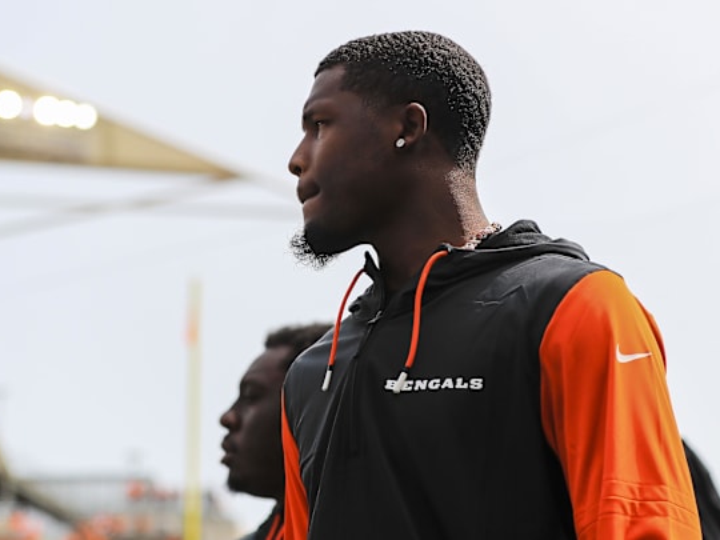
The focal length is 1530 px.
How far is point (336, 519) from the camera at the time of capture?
2227mm

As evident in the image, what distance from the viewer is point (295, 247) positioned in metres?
2.54

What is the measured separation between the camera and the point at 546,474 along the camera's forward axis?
214cm

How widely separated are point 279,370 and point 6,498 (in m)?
32.6

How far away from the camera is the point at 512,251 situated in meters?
2.30

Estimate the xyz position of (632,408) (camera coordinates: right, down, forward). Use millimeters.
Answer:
(369, 188, 2062)

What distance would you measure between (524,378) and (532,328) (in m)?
0.07

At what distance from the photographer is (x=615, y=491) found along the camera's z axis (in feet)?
6.57

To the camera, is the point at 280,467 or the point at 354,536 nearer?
the point at 354,536

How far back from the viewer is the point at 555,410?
2.14 meters

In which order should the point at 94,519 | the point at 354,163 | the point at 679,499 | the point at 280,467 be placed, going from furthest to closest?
the point at 94,519
the point at 280,467
the point at 354,163
the point at 679,499

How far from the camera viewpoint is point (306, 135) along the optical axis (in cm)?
249

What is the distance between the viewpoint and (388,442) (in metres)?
2.22

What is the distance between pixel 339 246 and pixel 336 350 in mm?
194

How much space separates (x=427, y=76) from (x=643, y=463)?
75 cm

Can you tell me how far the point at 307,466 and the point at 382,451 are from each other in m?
0.25

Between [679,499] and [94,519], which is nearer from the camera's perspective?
[679,499]

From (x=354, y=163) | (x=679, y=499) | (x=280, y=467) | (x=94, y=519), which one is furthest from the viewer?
(x=94, y=519)

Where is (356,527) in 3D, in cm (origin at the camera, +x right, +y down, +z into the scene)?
(0, 37, 220)

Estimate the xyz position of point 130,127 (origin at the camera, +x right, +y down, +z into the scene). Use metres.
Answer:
(-4.03, -2.50, 26.80)

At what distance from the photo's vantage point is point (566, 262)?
2.25 m

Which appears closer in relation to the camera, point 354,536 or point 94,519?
point 354,536

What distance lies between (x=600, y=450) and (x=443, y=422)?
0.25 meters
